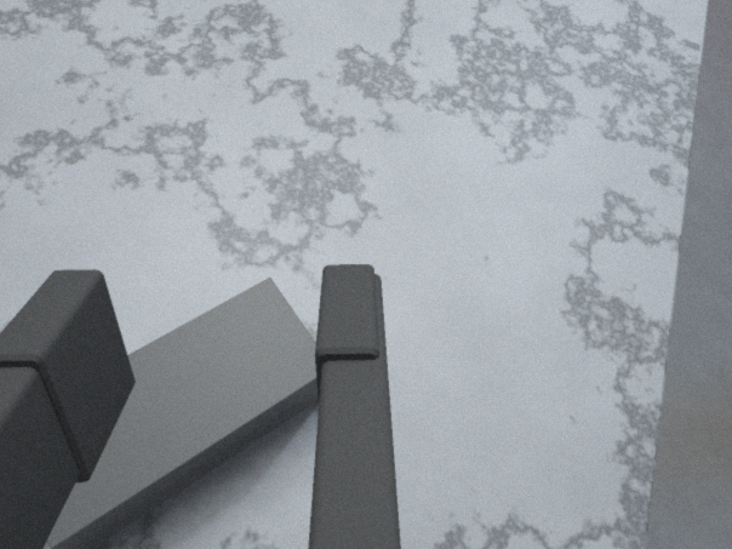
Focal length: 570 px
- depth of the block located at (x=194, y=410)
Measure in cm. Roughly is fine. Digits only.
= 19
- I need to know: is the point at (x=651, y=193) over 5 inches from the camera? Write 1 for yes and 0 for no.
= 1
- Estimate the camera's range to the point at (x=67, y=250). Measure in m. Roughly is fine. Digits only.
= 0.25
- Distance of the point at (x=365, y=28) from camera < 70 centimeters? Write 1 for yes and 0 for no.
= 1
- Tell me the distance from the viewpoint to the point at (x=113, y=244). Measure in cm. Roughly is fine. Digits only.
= 26
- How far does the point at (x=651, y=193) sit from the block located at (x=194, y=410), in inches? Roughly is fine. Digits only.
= 10
